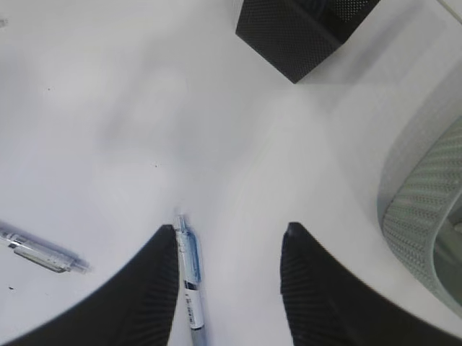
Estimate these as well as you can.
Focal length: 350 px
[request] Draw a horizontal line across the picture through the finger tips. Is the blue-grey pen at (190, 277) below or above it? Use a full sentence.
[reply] The blue-grey pen at (190, 277) appears below the finger tips in the picture.
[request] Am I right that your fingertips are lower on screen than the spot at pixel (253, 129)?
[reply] Yes.
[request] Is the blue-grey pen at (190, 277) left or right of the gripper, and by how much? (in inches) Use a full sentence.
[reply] With respect to the gripper tips, the lateral displacement of the blue-grey pen at (190, 277) is 1.2 inches left.
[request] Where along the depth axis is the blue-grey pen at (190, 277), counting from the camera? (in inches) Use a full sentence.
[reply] The depth at the blue-grey pen at (190, 277) is 12.1 inches.
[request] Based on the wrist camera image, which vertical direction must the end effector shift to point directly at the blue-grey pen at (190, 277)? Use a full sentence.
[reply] Judging by the wrist camera, the tool tip reaches alignment with the blue-grey pen at (190, 277) by moving down.
